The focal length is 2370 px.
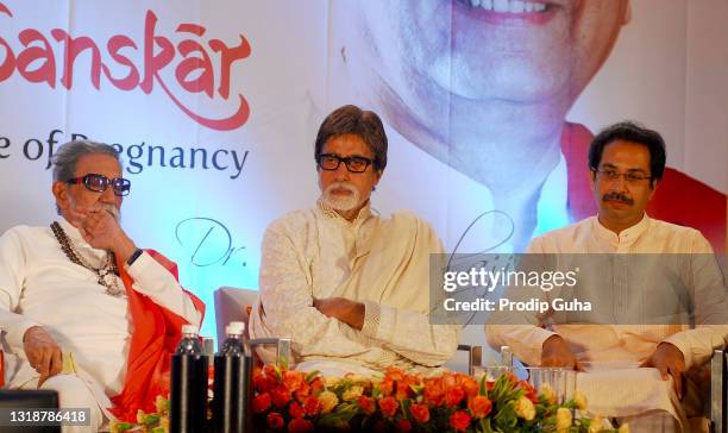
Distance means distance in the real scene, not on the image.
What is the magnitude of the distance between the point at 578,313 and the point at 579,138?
2.89 ft

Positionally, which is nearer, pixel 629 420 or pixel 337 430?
pixel 337 430

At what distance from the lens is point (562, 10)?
11509 mm

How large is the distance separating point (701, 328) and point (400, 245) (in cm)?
147

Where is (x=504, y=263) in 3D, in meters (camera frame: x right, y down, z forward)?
(0.67, 0.22, 11.29)

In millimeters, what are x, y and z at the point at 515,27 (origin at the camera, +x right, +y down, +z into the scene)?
(732, -910, 11466)

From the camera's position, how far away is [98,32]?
10716mm

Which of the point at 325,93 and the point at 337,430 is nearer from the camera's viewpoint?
the point at 337,430

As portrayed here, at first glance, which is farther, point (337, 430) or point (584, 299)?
point (584, 299)

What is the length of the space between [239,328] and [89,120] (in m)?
4.81

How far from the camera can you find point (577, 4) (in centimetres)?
1154

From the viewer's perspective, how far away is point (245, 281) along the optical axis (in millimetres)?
10860

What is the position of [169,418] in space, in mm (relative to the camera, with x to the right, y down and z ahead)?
(-465, 482, 5679)

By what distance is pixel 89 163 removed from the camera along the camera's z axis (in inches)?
414

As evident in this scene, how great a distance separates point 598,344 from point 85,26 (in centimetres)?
279

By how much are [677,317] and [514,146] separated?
113cm

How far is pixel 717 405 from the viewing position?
10.4 m

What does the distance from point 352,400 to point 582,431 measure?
2.25ft

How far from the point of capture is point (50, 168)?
10521 millimetres

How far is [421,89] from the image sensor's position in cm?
1132

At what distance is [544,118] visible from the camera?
1146cm
